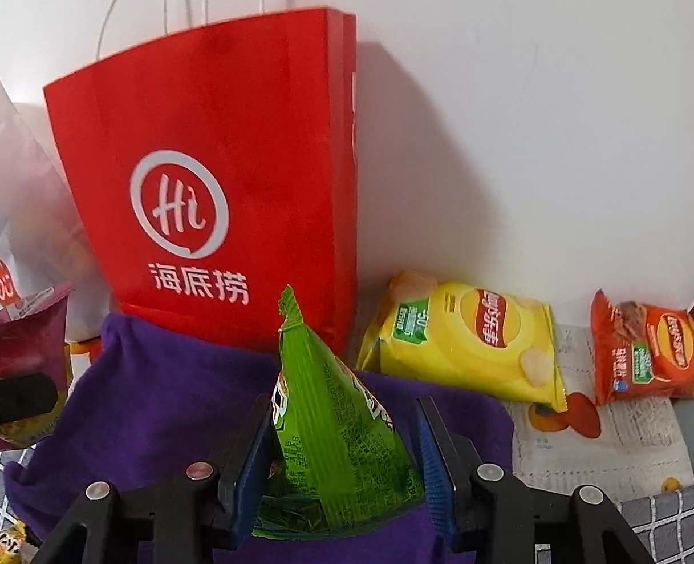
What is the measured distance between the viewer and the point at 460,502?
6.4cm

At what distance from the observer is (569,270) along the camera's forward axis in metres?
0.31

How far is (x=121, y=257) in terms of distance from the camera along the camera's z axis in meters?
0.26

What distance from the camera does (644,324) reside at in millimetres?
277

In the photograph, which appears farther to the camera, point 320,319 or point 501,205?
point 501,205

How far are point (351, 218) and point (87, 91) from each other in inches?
8.98

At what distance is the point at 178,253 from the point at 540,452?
12.74 inches

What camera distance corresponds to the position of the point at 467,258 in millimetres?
328

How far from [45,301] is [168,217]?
0.12 metres

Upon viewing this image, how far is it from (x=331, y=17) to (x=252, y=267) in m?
0.16

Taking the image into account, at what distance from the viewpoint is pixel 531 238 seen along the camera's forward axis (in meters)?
0.30

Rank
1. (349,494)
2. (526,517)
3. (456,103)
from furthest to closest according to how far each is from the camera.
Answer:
(456,103) → (349,494) → (526,517)

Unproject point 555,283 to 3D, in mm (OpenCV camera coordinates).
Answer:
(220, -2, 327)

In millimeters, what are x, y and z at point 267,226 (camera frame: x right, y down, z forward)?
(-49, -35, 212)

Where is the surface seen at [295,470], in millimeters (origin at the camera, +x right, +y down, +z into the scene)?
(-15, 53, 88)

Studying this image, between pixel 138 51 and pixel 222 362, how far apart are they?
0.24 meters

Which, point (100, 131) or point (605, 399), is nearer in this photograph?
point (100, 131)

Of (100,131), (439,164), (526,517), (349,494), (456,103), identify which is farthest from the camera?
(439,164)

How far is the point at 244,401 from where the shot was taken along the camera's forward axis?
0.26m

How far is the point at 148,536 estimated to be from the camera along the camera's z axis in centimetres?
5.7

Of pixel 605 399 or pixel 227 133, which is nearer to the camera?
pixel 227 133

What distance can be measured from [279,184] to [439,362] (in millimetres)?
177

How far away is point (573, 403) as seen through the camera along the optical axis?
0.874ft
